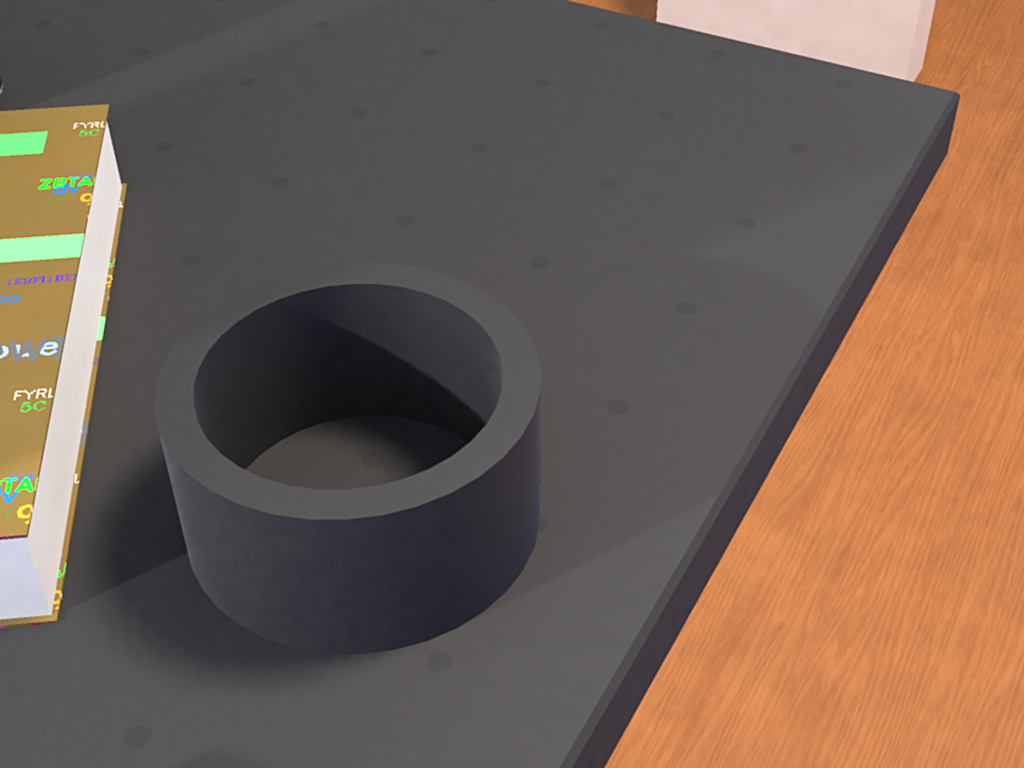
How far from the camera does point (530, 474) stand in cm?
35.6

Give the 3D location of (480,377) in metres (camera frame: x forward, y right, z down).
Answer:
(0.383, -0.008, -0.002)

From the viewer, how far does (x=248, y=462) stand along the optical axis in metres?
0.400

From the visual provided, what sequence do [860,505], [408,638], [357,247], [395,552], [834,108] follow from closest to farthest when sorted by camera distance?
1. [395,552]
2. [408,638]
3. [357,247]
4. [834,108]
5. [860,505]

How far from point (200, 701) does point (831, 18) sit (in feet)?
5.930

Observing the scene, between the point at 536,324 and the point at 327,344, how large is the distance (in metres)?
0.077

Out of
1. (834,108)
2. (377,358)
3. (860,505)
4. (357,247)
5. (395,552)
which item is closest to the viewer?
(395,552)

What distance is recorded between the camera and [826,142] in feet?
1.709

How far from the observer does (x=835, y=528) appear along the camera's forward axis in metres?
1.415

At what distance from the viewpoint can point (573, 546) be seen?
0.378 metres

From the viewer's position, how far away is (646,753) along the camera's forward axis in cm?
122.6

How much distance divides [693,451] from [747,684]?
3.025 feet

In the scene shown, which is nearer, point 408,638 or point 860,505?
point 408,638

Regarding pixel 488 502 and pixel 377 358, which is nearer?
pixel 488 502

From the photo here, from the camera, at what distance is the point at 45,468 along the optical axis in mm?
367

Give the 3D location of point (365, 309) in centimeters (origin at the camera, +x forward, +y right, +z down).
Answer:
(38.9, -4.0, -2.0)

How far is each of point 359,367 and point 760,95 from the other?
223 millimetres

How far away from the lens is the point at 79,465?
40.0cm

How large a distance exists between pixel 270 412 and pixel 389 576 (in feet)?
0.274

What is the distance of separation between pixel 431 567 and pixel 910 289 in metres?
1.449

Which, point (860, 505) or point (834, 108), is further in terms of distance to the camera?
point (860, 505)

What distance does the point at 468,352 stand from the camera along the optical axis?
383 mm

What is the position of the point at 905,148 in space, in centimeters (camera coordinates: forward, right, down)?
(51.7, 14.1, -8.4)
